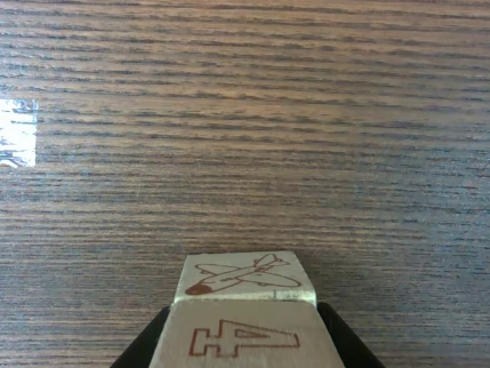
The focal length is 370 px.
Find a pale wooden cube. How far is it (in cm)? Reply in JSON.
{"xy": [242, 348], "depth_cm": 7.0}
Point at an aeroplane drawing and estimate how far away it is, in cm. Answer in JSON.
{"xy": [227, 277], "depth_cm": 9.3}
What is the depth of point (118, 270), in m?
0.106
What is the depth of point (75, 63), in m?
0.098
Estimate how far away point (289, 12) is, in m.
0.099
